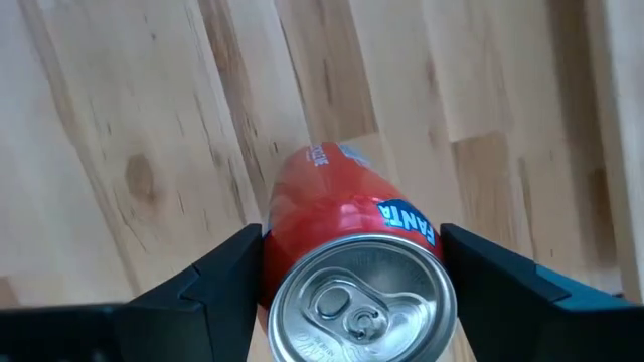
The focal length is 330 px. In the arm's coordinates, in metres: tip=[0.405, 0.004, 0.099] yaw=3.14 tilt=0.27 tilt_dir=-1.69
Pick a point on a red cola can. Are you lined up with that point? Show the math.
Red cola can: pixel (358, 297)
Spot straight below the gripper: (360, 239)
Error right in the picture ≈ -0.003 m
Error up in the picture ≈ -0.010 m
Picture right, in the arm's axes = (cos(yaw), sin(yaw)) = (cos(3.14), sin(3.14)) = (-1.000, 0.002)
Picture up, in the arm's axes = (-sin(yaw), cos(yaw)) = (-0.002, -1.000)
Move = error right * picture right + error up * picture up = -0.003 * (-1.000, 0.002) + (-0.010) * (-0.002, -1.000) = (0.003, 0.010) m
New position = tip + move = (0.405, 0.004) + (0.003, 0.010) = (0.408, 0.014) m
Length of the move = sqrt(0.003^2 + 0.010^2) = 0.010 m
Lined up (within 0.02 m)? 0.010 < 0.02, so yes
